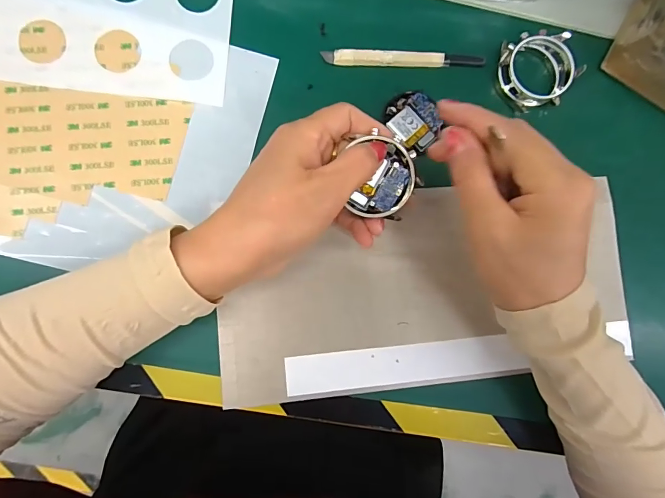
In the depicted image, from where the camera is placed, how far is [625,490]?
0.217 m

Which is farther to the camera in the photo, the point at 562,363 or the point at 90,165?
the point at 90,165

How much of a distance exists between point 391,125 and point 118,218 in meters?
0.185

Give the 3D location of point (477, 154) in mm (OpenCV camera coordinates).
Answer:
(70, -46, 192)

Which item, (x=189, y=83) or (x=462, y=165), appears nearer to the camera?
(x=462, y=165)

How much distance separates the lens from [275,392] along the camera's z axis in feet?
0.810

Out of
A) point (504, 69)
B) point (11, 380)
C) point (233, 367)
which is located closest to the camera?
point (11, 380)

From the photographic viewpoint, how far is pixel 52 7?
0.840ft

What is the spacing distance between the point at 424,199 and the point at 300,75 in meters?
0.118

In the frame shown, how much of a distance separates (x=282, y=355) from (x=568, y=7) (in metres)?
0.324

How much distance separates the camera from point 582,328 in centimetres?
19.3

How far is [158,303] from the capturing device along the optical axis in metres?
0.192

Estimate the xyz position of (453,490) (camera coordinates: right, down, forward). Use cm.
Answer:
(30.8, 61.4, 101.2)

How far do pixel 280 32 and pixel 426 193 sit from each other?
0.151m

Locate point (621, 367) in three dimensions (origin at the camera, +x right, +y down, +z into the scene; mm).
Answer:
(149, 61, 205)

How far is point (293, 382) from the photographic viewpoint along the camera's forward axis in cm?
25.1

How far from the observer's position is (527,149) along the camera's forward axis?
183 mm

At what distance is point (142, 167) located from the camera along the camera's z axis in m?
0.254

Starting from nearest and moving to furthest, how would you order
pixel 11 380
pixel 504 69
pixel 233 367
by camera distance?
pixel 11 380 → pixel 233 367 → pixel 504 69

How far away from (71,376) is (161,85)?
7.23 inches

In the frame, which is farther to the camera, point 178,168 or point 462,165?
point 178,168

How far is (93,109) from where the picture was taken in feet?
0.835

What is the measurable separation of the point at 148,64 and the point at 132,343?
0.181m
